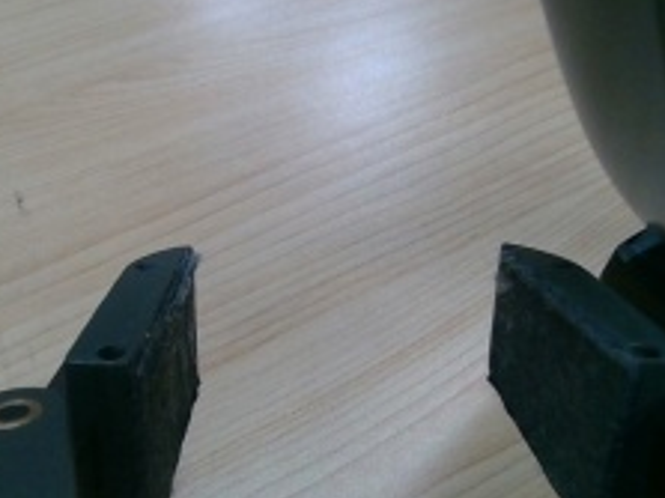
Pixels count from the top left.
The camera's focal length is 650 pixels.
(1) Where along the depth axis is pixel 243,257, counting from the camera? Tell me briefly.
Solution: It's about 9.2 in away.
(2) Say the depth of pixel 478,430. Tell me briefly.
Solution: Around 7.4 in.
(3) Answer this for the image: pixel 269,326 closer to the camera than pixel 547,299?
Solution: No.
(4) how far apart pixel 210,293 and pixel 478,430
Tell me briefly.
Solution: ~3.8 in
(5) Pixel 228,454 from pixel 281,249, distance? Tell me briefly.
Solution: Close to 3.2 in.
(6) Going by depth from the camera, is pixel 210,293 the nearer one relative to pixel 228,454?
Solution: No.
